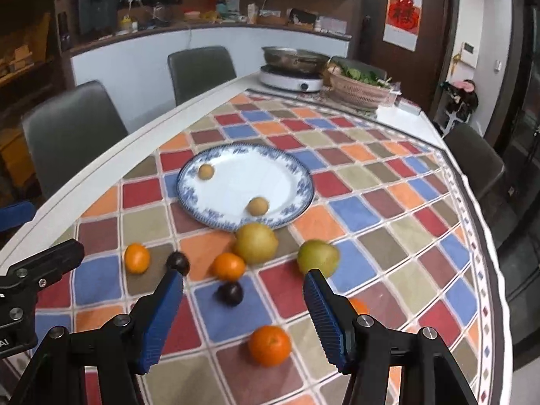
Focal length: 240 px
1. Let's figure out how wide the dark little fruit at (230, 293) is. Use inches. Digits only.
1.1
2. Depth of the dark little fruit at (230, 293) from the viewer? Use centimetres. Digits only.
23.2
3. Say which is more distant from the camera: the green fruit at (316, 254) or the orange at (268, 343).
green fruit
